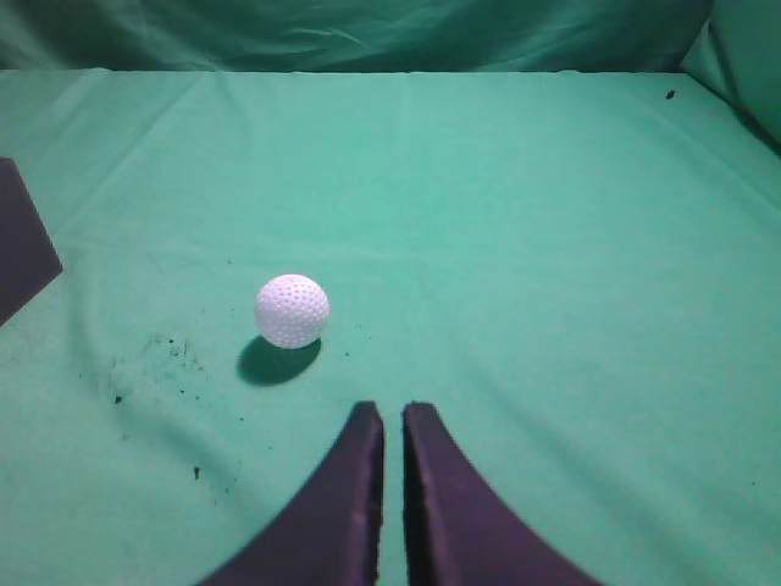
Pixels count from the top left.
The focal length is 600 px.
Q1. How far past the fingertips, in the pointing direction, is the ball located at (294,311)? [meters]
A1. Approx. 0.170 m

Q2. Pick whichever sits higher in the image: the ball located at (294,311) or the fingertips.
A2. The ball located at (294,311)

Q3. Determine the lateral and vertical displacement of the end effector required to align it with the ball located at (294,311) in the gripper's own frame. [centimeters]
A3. 4.4 cm left / 7.2 cm down

